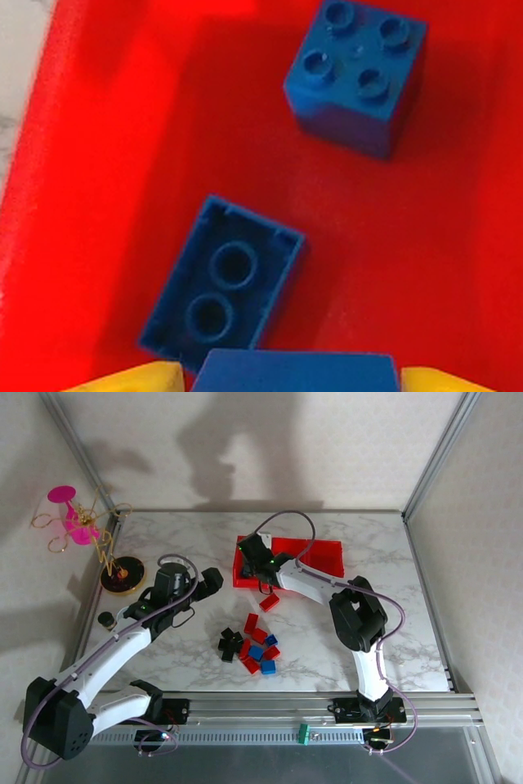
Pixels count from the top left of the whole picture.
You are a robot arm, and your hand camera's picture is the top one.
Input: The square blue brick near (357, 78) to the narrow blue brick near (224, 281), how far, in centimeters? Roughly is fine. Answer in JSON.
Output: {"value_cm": 7}
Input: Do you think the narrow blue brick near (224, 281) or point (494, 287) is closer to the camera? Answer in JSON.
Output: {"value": "point (494, 287)"}
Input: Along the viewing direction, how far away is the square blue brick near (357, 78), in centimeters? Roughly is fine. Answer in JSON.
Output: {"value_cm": 17}
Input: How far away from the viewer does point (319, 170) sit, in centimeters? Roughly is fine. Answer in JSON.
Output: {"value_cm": 21}
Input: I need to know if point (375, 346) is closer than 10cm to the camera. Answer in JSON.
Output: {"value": false}
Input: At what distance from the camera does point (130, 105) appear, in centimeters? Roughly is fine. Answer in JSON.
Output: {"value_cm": 18}
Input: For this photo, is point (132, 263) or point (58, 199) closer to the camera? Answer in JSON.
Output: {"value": "point (58, 199)"}
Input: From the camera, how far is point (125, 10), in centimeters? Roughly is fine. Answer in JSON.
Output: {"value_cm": 17}
